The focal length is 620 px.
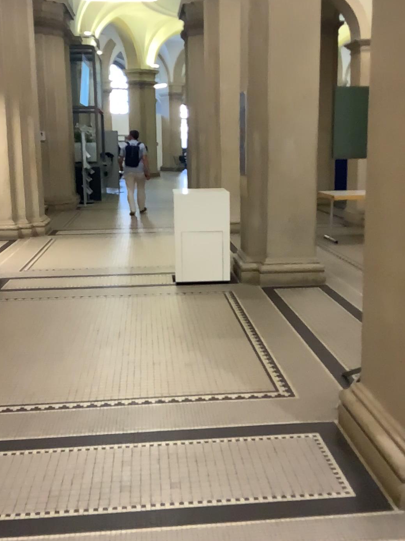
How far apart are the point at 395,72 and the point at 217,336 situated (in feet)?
8.65

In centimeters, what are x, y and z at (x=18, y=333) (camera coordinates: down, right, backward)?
(49, -145, -491)

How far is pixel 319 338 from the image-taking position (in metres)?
4.70

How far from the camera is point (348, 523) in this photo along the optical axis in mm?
2523

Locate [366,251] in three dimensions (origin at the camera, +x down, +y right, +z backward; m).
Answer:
(-0.10, 0.82, -3.09)

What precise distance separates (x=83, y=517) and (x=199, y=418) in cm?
103

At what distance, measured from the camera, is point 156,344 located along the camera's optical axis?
466 cm

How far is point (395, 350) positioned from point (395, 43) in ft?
4.53

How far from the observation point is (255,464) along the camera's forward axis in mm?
2984

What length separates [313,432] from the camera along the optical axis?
3.30 meters

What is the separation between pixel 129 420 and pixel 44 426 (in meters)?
0.46

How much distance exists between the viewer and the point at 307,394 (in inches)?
148

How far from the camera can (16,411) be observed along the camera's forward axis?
11.7 feet

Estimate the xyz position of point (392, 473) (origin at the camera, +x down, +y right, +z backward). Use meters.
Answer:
(0.86, 0.81, -2.71)

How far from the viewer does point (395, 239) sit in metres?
2.80

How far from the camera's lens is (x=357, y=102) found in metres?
3.43

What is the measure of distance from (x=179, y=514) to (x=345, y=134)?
2.15 metres

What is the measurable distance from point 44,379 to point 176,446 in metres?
1.25
